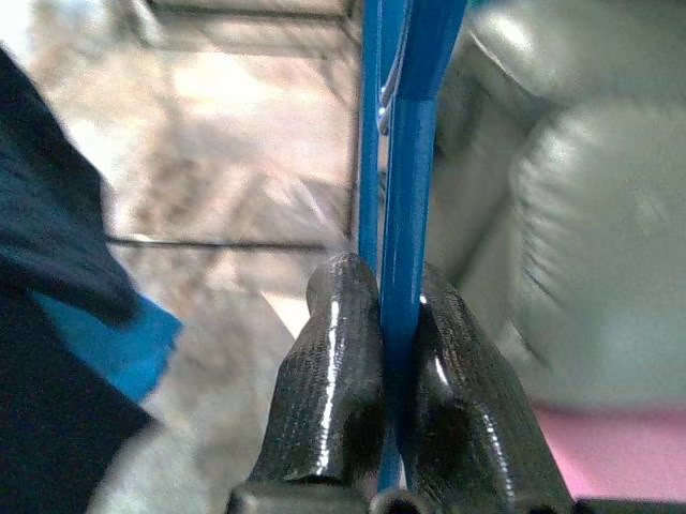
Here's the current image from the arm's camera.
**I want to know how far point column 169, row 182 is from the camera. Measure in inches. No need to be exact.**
approximately 36 inches

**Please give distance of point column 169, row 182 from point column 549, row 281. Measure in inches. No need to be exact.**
approximately 33 inches

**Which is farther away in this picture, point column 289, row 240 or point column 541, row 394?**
point column 289, row 240

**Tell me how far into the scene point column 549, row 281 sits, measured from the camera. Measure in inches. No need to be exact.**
approximately 11 inches

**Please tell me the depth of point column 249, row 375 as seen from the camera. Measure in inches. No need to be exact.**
approximately 30 inches

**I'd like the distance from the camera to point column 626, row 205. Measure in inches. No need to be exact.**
approximately 10 inches

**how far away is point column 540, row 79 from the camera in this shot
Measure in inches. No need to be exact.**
approximately 14 inches

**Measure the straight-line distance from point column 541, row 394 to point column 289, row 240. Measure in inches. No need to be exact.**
approximately 25 inches

